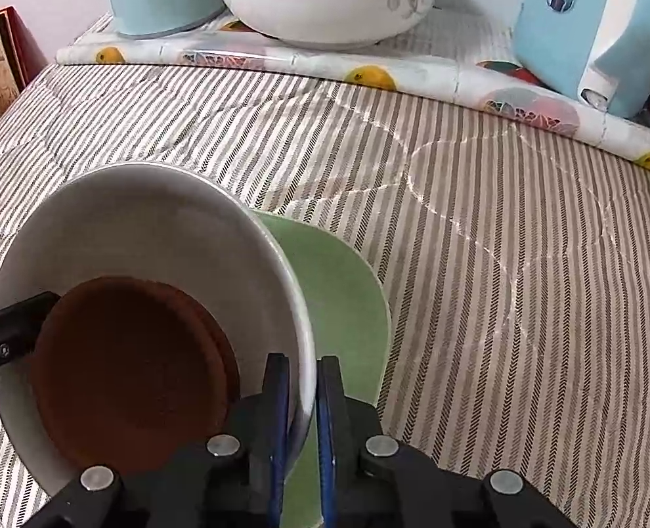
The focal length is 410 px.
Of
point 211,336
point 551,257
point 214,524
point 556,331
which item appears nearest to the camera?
point 214,524

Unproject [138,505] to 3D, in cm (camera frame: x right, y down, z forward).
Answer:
(-3.5, 4.7, 6.1)

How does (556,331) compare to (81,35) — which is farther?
(81,35)

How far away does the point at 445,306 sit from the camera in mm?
203

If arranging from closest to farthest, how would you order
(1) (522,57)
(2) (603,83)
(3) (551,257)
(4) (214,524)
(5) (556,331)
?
1. (4) (214,524)
2. (5) (556,331)
3. (3) (551,257)
4. (2) (603,83)
5. (1) (522,57)

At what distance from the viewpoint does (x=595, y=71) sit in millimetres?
238

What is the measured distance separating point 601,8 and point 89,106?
42.5 cm

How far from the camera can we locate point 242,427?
8.6 centimetres

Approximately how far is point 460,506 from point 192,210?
0.118m

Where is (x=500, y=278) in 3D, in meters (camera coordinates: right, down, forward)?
(0.098, 0.008, 0.210)

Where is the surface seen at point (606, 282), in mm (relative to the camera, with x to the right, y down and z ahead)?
(177, 12, 209)

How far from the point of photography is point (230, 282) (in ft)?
0.447

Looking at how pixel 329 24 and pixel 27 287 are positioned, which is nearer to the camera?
pixel 27 287

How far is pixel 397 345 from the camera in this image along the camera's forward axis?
0.193m

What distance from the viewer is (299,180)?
24.2cm

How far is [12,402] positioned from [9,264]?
5.0cm

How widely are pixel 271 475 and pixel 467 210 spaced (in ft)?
0.661

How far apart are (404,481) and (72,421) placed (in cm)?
10.7

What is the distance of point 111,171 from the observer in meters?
0.119

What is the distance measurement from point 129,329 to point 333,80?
9.72 inches

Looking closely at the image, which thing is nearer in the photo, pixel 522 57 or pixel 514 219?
pixel 514 219

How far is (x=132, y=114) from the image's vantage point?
0.919 ft

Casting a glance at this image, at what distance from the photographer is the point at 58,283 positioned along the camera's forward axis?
131 mm
